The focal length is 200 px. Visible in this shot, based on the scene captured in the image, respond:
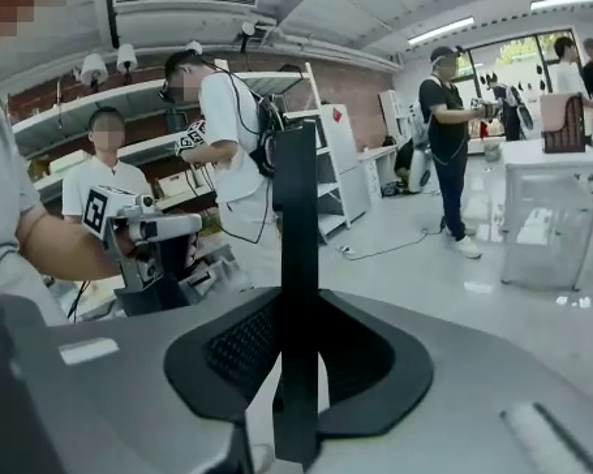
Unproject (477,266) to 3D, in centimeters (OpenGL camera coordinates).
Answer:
(132.2, -28.2, -115.7)

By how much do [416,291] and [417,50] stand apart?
17.494 feet

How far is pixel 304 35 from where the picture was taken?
204.6cm

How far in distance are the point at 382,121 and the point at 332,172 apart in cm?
277.7

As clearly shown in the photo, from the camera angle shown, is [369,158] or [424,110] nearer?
[424,110]

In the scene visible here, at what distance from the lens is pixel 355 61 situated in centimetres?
262.4

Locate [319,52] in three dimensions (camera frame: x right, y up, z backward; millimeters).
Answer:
(338, 2732, -2127)

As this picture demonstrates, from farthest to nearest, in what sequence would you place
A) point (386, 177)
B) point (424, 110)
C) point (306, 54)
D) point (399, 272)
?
1. point (386, 177)
2. point (306, 54)
3. point (399, 272)
4. point (424, 110)

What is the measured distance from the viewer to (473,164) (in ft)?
9.527

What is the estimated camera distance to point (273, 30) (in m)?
1.488

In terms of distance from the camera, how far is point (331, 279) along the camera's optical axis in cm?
167.5

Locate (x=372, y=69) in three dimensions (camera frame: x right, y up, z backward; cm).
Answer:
(169.9, 365.5, -318.5)

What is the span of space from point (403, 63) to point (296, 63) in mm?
3268

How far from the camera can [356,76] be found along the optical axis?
9.682ft

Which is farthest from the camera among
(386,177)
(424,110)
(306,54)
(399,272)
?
(386,177)

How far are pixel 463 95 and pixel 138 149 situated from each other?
5.926 m

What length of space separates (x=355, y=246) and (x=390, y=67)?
14.099 feet

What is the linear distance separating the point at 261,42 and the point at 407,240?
286.5 cm

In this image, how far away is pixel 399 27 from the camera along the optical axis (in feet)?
6.025

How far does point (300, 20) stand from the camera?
5.446 feet

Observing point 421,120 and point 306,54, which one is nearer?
point 421,120

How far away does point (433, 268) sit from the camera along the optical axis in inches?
53.13

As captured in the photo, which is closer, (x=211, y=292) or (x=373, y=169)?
(x=211, y=292)
